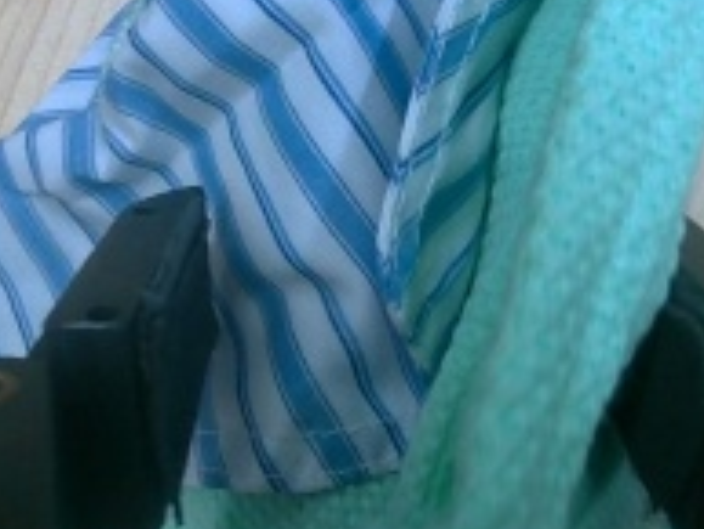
[request] If I'm looking through this camera, how far away is the blue-striped cloth @ (293,155) in centimeters?
[reply] 9.5 cm
[request] If I'm looking through this camera, how far away is the point at (694,319) in centimeters?
[reply] 7.8 cm
[request] If I'm looking through this camera, how far away is the point at (85,359) in centimeters?
[reply] 7.4 cm
[request] If I'm looking through this camera, how far away is the point at (49,85) in centimeters?
[reply] 14.0 cm
